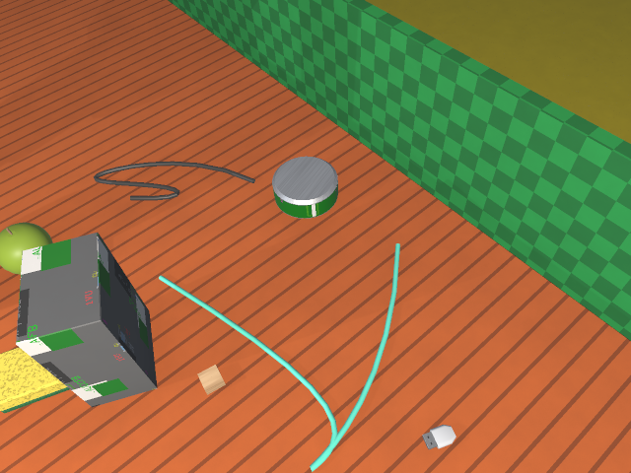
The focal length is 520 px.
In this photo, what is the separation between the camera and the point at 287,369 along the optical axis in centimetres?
55.0

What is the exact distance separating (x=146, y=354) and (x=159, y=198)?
0.241 m

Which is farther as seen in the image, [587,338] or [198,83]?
[198,83]

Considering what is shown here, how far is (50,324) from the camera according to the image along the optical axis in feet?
1.392

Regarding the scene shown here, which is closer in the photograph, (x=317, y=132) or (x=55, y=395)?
(x=55, y=395)

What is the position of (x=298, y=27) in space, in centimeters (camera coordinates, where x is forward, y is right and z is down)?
(77.4, -2.6, -31.2)

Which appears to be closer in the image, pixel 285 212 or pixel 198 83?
pixel 285 212

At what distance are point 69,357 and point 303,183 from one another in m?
0.336

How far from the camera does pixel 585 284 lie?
1.982 ft

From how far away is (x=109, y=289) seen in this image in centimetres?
47.1

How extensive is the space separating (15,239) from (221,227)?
0.238 meters

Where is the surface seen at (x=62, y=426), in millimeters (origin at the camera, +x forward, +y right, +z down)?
(530, -258, 193)

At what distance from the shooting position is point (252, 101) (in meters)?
0.819

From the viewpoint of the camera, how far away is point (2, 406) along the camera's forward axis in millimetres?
528

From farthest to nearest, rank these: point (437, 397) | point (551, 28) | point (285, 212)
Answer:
point (551, 28), point (285, 212), point (437, 397)

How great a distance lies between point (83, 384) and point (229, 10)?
0.687 m

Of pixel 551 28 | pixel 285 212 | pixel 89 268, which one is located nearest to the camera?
pixel 89 268

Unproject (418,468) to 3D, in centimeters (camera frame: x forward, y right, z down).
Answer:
(48.7, 9.7, 21.8)

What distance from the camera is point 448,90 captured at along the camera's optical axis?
1.978ft

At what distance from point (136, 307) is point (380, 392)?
0.883 feet

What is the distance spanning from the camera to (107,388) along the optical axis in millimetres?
517

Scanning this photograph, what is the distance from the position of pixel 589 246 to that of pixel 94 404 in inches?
21.72

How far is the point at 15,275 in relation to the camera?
64.5cm
